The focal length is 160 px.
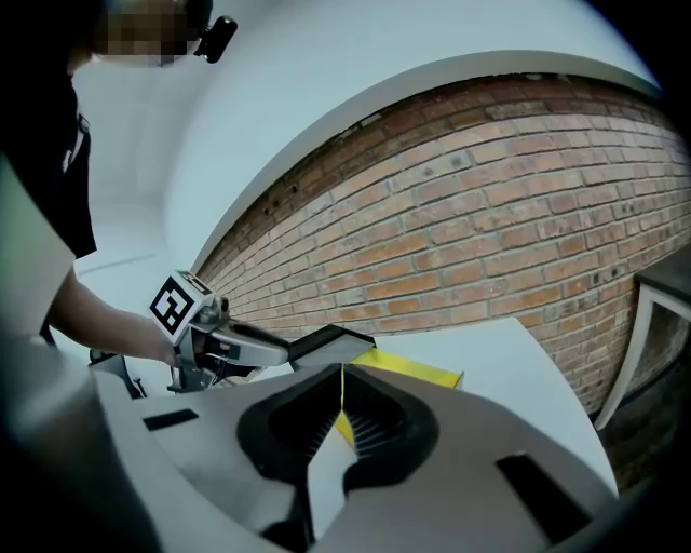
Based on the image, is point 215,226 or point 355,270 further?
point 215,226

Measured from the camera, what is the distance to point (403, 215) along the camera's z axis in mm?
427

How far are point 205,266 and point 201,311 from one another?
1445 millimetres

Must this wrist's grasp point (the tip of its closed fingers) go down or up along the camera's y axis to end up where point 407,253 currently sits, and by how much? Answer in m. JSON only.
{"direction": "up", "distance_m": 0.132}

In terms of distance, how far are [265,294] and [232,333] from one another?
687 mm

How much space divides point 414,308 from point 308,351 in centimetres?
33.6

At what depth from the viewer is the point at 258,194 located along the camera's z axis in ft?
1.937

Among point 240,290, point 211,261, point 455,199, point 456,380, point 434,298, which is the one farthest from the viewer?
point 211,261

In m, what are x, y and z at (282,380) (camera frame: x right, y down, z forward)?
(-0.036, 0.056, 0.079)

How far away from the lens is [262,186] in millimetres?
545

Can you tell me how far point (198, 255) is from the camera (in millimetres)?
879

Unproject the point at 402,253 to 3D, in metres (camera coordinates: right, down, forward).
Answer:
(0.159, -0.079, 0.451)

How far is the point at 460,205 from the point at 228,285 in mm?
1310

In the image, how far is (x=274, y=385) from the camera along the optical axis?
73 millimetres

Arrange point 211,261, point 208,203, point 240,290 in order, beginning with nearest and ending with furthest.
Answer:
point 208,203, point 240,290, point 211,261

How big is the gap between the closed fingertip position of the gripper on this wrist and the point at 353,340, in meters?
0.349

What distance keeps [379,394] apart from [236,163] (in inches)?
32.56

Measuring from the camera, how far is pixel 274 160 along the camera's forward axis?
43.6 centimetres

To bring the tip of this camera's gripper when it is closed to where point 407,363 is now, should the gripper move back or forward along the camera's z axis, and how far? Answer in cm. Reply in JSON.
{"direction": "forward", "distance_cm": 19.8}

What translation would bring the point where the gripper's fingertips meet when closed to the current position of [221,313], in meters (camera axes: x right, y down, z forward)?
(-0.173, -0.006, 0.094)

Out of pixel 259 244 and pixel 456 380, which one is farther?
pixel 259 244

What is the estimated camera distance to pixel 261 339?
24.2cm

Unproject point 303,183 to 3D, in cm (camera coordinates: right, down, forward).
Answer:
(-15.9, -36.5, 54.5)

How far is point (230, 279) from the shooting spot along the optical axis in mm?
957

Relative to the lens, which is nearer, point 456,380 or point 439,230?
point 456,380

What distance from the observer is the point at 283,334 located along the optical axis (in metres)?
0.795

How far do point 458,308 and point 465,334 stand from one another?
2.96 inches
